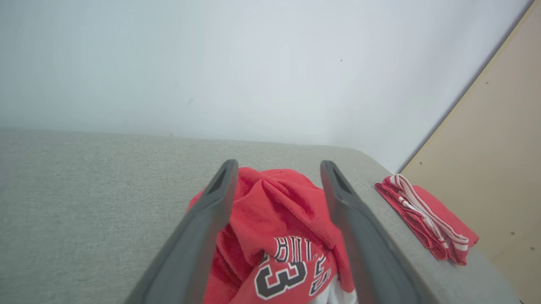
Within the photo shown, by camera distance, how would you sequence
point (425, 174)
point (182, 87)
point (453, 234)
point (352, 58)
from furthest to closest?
point (425, 174), point (352, 58), point (182, 87), point (453, 234)

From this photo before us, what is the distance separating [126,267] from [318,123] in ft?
2.116

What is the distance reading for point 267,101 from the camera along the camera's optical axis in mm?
568

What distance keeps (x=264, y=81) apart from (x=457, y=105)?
3.413ft

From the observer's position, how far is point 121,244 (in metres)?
0.165

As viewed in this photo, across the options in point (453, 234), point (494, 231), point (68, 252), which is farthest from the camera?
point (494, 231)

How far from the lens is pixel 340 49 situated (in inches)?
22.80

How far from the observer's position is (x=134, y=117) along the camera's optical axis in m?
0.441

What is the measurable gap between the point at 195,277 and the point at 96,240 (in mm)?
157

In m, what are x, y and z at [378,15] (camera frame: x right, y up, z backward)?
(0.302, 0.379, -0.570)

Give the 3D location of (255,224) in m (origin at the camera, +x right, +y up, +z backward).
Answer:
(-0.010, -0.051, -0.143)

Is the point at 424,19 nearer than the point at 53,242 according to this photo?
No

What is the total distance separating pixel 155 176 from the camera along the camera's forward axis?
242 mm

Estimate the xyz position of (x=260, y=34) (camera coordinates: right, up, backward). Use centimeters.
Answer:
(-2.1, 26.1, -46.3)

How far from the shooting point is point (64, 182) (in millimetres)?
191

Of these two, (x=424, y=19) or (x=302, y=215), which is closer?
(x=302, y=215)

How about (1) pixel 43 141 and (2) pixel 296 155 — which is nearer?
(1) pixel 43 141

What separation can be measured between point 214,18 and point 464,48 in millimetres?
1028

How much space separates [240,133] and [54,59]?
38.8cm

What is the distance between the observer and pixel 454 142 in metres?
0.973

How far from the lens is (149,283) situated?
5.3cm

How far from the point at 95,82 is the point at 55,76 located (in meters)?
0.057

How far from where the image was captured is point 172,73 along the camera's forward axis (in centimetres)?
42.8
